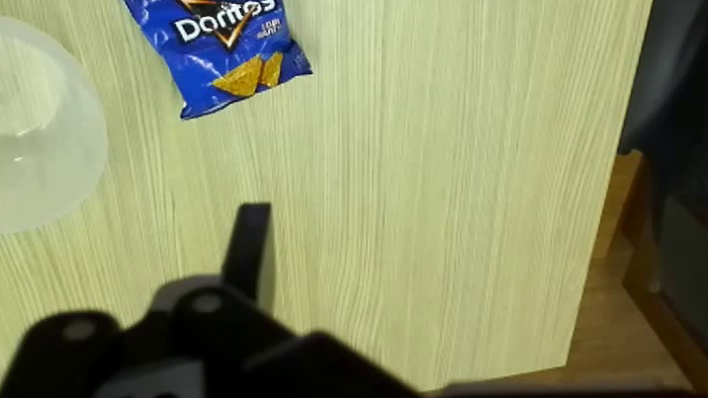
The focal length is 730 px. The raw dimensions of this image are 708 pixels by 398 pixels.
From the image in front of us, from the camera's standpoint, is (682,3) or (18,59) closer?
(18,59)

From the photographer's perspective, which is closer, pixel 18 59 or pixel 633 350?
pixel 18 59

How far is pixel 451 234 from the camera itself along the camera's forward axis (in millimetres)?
862

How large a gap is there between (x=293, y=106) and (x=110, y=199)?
21.5 cm

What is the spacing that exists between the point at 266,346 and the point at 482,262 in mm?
818

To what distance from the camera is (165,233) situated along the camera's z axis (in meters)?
0.782

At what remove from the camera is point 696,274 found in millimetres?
150

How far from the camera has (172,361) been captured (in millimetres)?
113

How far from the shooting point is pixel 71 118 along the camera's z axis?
649mm

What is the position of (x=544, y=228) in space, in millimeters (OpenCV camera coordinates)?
(228, 35, 882)

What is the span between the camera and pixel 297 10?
64.7cm

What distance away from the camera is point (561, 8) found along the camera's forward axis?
695 mm

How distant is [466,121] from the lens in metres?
0.761

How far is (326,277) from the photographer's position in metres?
0.870

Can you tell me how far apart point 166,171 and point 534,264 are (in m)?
0.469

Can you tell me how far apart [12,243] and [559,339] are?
28.04 inches

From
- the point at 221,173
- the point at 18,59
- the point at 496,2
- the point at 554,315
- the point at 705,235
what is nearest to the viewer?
the point at 705,235

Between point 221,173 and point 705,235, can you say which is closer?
point 705,235

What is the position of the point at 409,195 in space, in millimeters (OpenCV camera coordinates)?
(62, -5, 811)

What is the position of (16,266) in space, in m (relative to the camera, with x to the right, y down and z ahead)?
(-0.361, 0.072, 0.771)

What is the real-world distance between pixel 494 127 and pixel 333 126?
17.5cm

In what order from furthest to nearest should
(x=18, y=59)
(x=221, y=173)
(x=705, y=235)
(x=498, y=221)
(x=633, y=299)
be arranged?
(x=633, y=299), (x=498, y=221), (x=221, y=173), (x=18, y=59), (x=705, y=235)

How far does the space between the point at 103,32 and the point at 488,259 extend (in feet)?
1.715
